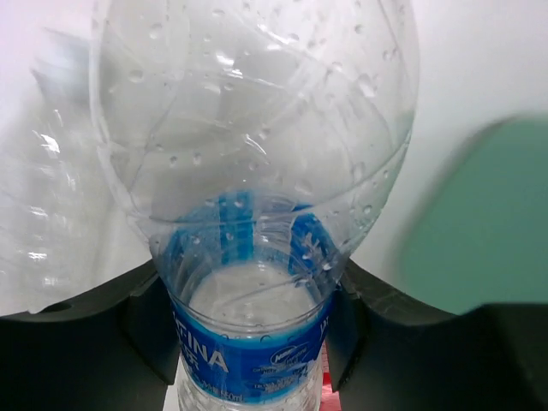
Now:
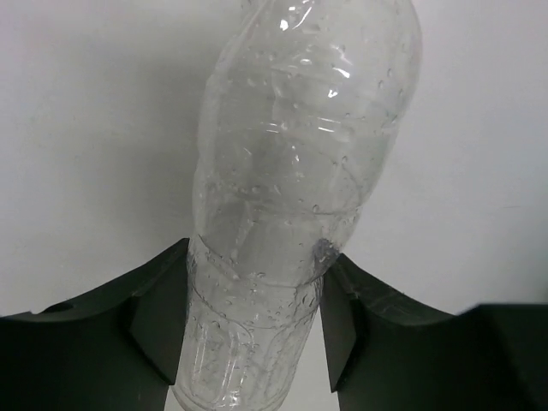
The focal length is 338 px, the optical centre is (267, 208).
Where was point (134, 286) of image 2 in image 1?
on the gripper
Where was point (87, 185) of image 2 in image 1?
out of view
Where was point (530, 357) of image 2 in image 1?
on the gripper
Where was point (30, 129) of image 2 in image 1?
out of view
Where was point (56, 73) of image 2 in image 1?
out of view
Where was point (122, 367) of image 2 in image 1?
on the gripper
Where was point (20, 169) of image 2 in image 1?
out of view
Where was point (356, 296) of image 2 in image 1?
on the gripper
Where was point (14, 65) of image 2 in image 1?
out of view
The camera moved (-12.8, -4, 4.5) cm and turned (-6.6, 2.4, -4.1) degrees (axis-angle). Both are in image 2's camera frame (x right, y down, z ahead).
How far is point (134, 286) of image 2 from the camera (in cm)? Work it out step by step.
Same point in image 1: it moves with the camera, so can't triangulate
Depth ≈ 8.8 cm
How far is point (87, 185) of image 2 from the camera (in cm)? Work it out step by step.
Same point in image 1: out of view, so can't triangulate
Depth ≈ 18.6 cm
